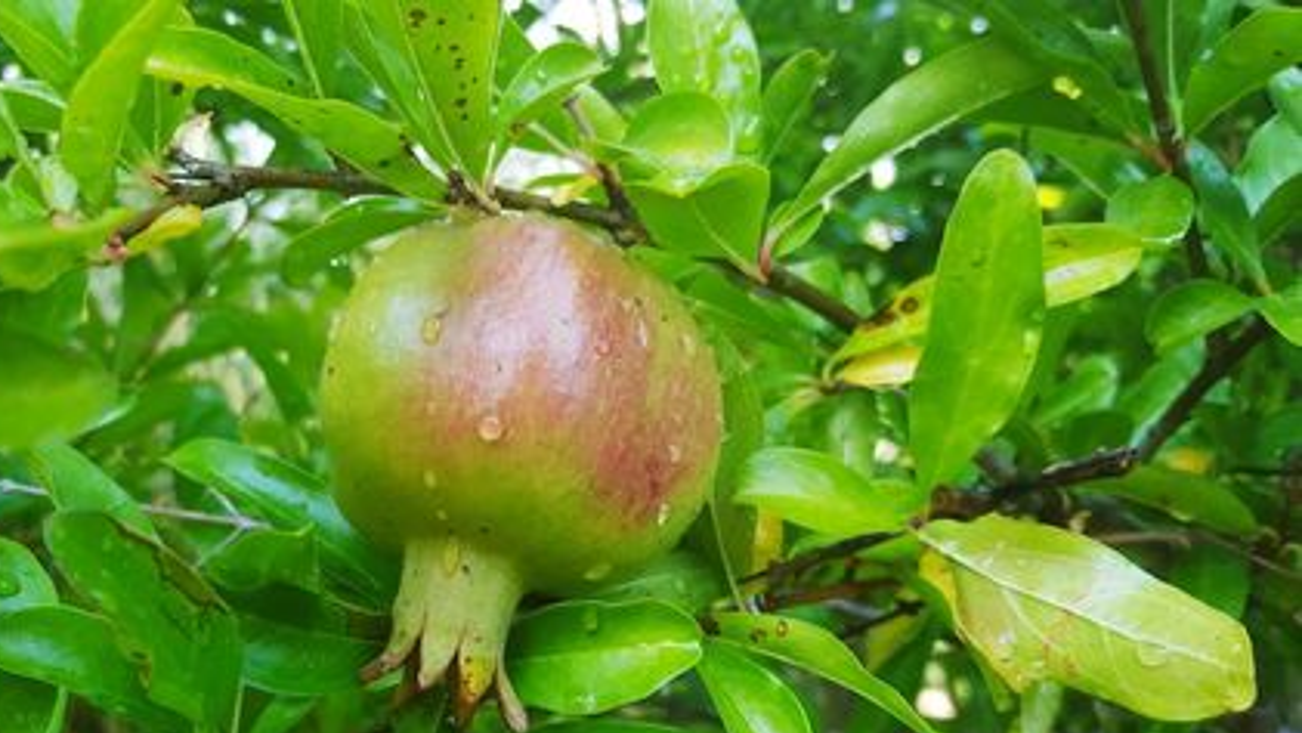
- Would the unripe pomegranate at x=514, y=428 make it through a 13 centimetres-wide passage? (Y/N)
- Y
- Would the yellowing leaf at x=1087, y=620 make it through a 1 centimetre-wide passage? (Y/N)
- N
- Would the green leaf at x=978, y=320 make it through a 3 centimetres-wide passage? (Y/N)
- Y
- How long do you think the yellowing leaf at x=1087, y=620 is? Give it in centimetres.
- approx. 5.5 centimetres
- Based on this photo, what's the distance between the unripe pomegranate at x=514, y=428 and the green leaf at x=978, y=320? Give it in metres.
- approx. 0.073 metres
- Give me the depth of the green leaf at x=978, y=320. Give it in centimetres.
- approx. 36.3 centimetres
